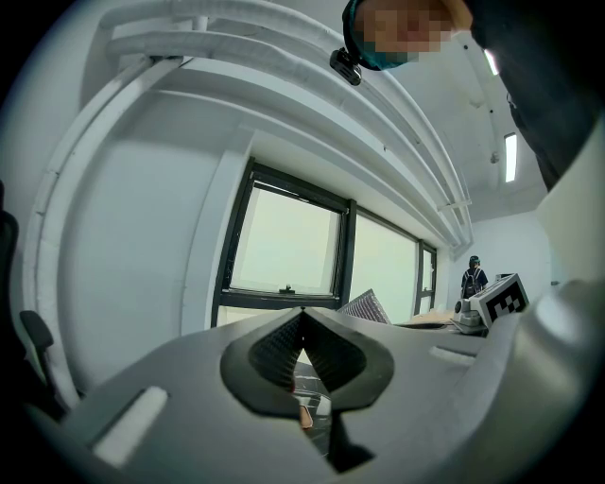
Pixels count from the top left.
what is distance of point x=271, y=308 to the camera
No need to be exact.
Looks like 86 centimetres.
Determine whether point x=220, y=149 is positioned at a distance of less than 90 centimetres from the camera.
Yes
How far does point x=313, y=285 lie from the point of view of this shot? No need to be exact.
Close to 109 centimetres.
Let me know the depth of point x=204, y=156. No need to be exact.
It's roughly 53 centimetres from the lens.
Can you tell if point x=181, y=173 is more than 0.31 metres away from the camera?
Yes
